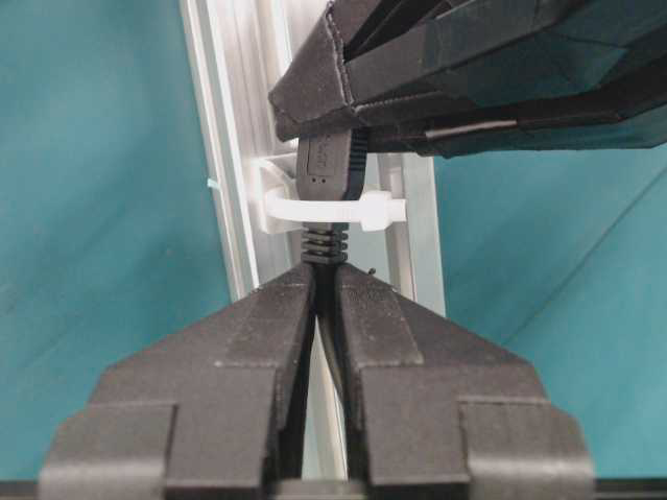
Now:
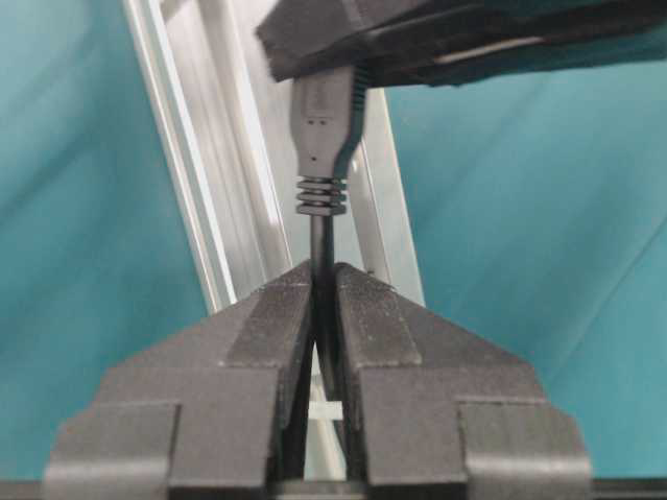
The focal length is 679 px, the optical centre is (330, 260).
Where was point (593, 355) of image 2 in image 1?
[602, 272]
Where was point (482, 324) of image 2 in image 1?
[488, 220]
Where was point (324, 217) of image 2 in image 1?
moved
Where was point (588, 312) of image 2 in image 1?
[601, 226]
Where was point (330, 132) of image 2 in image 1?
moved
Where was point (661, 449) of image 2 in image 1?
[663, 383]
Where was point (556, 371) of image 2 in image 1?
[561, 282]
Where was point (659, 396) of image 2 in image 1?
out of view
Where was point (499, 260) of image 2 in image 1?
[512, 155]
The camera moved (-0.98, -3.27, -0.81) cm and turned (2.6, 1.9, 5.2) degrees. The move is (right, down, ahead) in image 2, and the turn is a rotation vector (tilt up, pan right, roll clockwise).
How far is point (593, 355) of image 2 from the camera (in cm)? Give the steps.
Match in image 1: (602, 272)
Lens distortion: small
Without the rotation = (602, 272) rotated by (-2.6, -1.9, -5.2) degrees = (578, 279)
Shift in y = 279 - 355 = -76 px
Pixels from centre = 279 - 260 = 19 px
Depth = (focal length · move down - pixels from centre · move ahead) / shift = (679 · (-3.27) - 19 · (-0.81)) / (-76) = (-2220.33 - (-15.39)) / (-76) = -2204.94 / (-76) = 29.0 cm
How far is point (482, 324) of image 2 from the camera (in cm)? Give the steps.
Match in image 1: (488, 220)
Lens distortion: small
Without the rotation = (488, 220) rotated by (-2.6, -1.9, -5.2) degrees = (461, 238)
Shift in y = 238 - 324 = -86 px
Pixels from centre = 238 - 260 = -22 px
Depth = (focal length · move down - pixels from centre · move ahead) / shift = (679 · (-3.27) - (-22) · (-0.81)) / (-86) = (-2220.33 - 17.82) / (-86) = -2238.15 / (-86) = 26.0 cm
